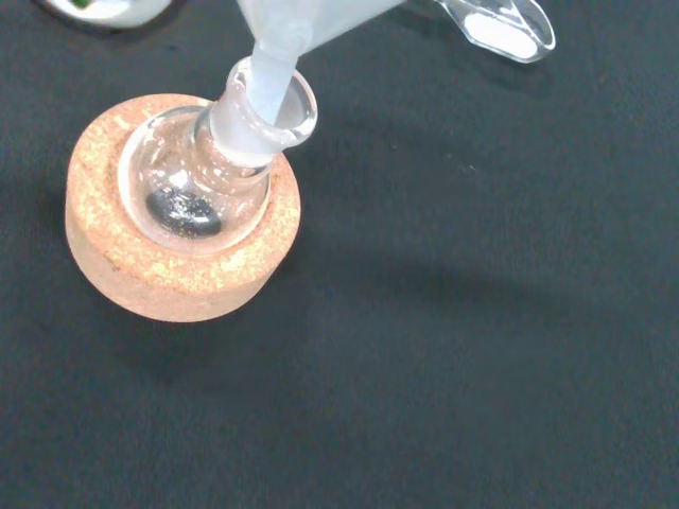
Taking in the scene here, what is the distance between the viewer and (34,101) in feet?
0.806

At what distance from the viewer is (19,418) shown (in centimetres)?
20.0

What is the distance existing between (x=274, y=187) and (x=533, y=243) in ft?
0.482

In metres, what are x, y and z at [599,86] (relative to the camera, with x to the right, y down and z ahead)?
(0.155, -0.102, 0.395)

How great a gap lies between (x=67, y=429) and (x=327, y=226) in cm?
12.6

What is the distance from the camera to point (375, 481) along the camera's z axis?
23.6 cm

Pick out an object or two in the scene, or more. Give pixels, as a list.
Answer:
- small clear round-bottom flask (201,179)
- cork ring stand (160,271)
- translucent white funnel (277,58)

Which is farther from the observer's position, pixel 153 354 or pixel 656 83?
pixel 656 83

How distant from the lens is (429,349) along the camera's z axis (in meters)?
0.269

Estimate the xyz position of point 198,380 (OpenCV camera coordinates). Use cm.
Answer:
(-5.0, 4.3, 22.6)

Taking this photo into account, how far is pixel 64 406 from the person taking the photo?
0.206 m

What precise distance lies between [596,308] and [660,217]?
8.7 cm

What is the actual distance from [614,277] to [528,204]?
5.7 centimetres

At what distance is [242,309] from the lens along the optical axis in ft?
0.799

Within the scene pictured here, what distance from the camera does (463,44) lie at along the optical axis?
0.361 meters

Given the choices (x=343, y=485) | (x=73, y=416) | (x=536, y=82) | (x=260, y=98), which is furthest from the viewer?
(x=536, y=82)

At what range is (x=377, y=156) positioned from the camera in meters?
0.302

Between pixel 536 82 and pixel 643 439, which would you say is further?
pixel 536 82
